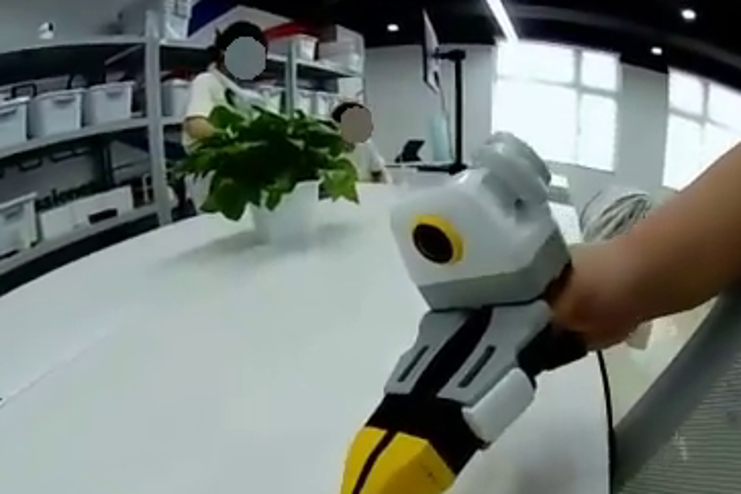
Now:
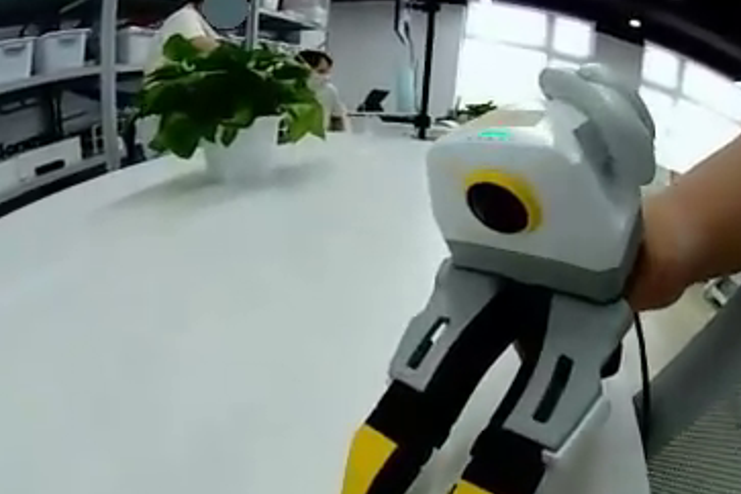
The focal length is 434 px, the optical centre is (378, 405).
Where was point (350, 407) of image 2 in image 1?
hidden
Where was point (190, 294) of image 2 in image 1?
[244, 347]
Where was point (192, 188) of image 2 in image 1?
[242, 248]
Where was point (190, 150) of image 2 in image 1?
[239, 213]
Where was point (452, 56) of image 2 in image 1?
[485, 99]
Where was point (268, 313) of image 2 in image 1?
[308, 363]
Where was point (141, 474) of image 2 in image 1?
[206, 482]
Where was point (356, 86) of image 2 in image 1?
[393, 137]
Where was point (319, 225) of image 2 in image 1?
[354, 284]
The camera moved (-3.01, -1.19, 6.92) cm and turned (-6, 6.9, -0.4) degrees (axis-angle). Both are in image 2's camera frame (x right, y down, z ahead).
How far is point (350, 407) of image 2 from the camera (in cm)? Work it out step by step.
Match in image 1: hidden, so can't triangulate
Depth by eye ≈ 24.4 cm
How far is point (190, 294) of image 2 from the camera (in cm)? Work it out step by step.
Match in image 1: (244, 347)
Lens distortion: too large to triangulate
Depth by eye ≈ 33.7 cm
